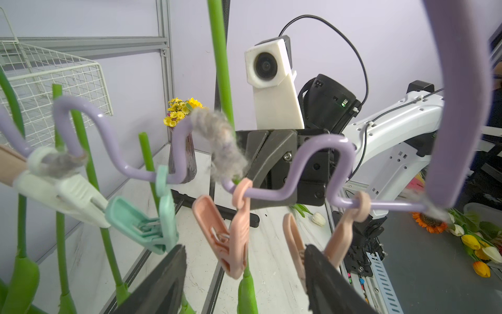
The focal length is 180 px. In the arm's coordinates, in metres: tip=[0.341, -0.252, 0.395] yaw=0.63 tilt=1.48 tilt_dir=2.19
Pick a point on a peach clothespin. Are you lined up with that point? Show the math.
Peach clothespin: pixel (227, 242)
Where the gripper would land if lowered straight down: (242, 273)
Gap right in the image ≈ -0.010 m
Gap up in the image ≈ 0.011 m
Image right, in the arm's axes = (cos(yaw), sin(yaw)) = (cos(0.63), sin(0.63)) = (0.808, 0.589)
Image up, in the arm's axes = (-sin(yaw), cos(yaw)) = (-0.589, 0.808)
Move = gap right × image right + gap up × image up = -0.010 × (0.808, 0.589) + 0.011 × (-0.589, 0.808) = (-0.015, 0.003) m
Goal = tip + move = (0.341, -0.252) + (-0.015, 0.003) = (0.326, -0.249) m
Distance to move = √((-0.015)² + 0.003²) = 0.015 m
Lined up (within 0.02 m)? 0.015 < 0.02, so yes
